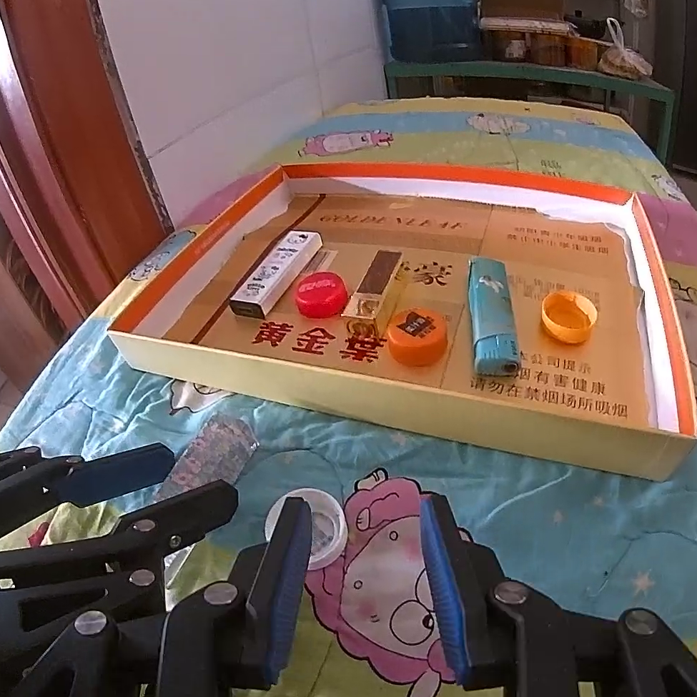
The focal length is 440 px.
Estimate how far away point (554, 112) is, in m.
0.53
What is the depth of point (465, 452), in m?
0.18
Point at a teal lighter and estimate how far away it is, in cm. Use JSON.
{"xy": [490, 304], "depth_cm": 21.5}
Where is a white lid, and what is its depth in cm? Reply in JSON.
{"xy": [328, 520], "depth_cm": 16.8}
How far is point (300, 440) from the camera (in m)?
0.20
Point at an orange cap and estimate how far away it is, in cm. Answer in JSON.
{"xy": [415, 333], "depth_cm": 21.0}
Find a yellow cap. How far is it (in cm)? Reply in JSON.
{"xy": [566, 314], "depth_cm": 21.5}
